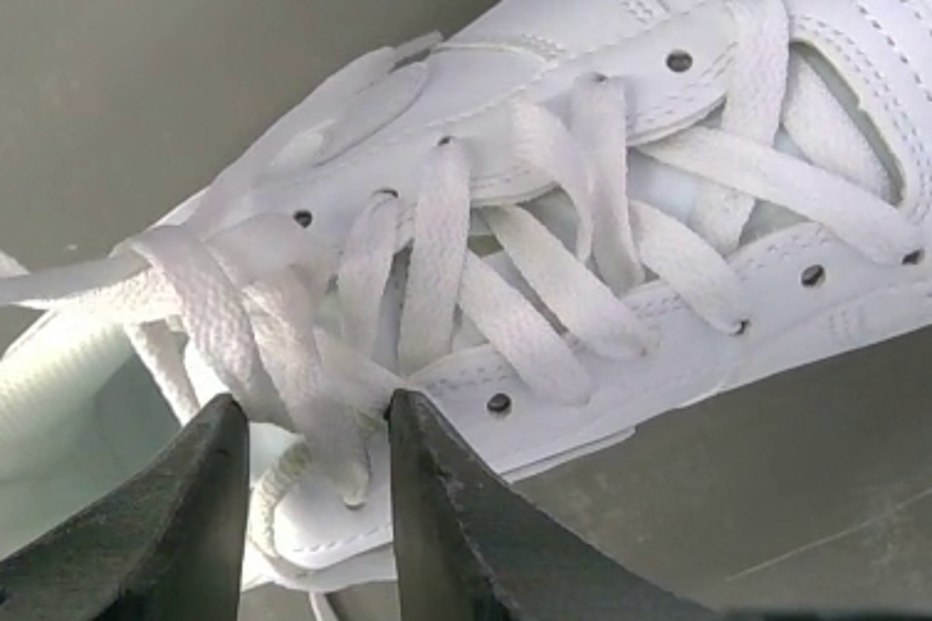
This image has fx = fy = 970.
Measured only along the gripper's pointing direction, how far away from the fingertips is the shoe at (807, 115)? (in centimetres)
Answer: It's 3.3cm.
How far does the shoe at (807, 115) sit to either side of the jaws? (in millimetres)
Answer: Something like 74mm to the right.
